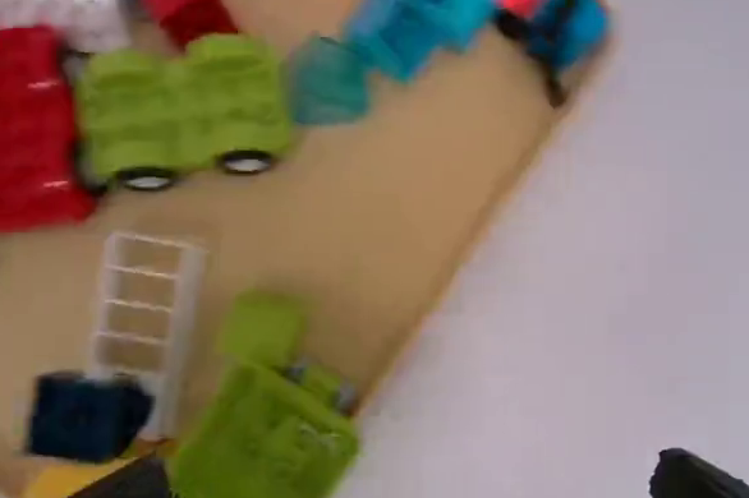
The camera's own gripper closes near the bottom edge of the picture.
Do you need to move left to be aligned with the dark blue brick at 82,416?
Yes.
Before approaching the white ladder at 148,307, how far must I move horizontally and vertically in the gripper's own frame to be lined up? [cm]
13.2 cm left / 4.0 cm down.
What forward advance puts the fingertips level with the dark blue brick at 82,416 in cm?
9.2 cm.
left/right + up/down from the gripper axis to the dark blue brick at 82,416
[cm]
13.7 cm left / 6.1 cm down.
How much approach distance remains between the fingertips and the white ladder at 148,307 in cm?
15.0 cm.
